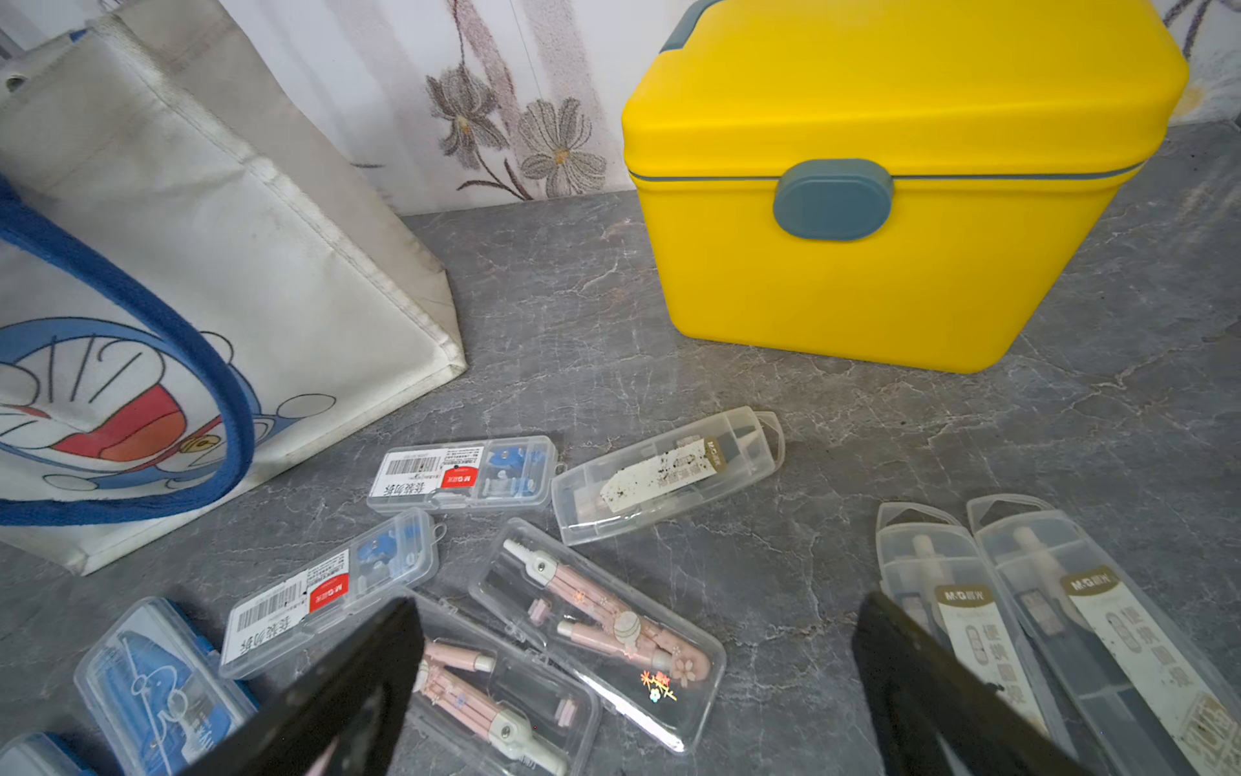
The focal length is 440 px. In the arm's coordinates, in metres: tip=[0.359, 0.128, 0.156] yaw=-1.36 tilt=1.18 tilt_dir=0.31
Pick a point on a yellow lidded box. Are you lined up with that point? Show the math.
Yellow lidded box: at (873, 202)
Going straight down, the gripper lands at: (707, 705)
Offset right in the picture ~ 0.099 m
Offset up in the picture ~ 0.147 m
Picture right, in the arm's axes = (cos(yaw), sin(yaw)) = (cos(-1.36), sin(-1.36)) = (0.209, -0.978)
Picture up, in the arm's axes = (-sin(yaw), cos(yaw)) = (0.978, 0.209)
Move = offset right * picture right + offset up * picture up = 0.099 * (0.209, -0.978) + 0.147 * (0.978, 0.209) = (0.164, -0.066) m
Target = tip + move = (0.359, 0.128) + (0.164, -0.066) = (0.523, 0.062) m
Length of the move = sqrt(0.164**2 + (-0.066)**2) = 0.177 m
Lined up (within 0.02 m)? 0.177 >= 0.02, so no
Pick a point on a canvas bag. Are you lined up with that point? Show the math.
Canvas bag: at (234, 221)
Going straight down, the gripper lands at: (707, 705)
Offset right in the picture ~ -0.210 m
Offset up in the picture ~ 0.184 m
Picture right, in the arm's axes = (cos(yaw), sin(yaw)) = (cos(-1.36), sin(-1.36)) = (0.209, -0.978)
Picture up, in the arm's axes = (-sin(yaw), cos(yaw)) = (0.978, 0.209)
Move = offset right * picture right + offset up * picture up = -0.210 * (0.209, -0.978) + 0.184 * (0.978, 0.209) = (0.136, 0.244) m
Target = tip + move = (0.359, 0.128) + (0.136, 0.244) = (0.495, 0.372) m
Length of the move = sqrt(0.136**2 + 0.244**2) = 0.279 m
Lined up (within 0.02 m)? 0.279 >= 0.02, so no
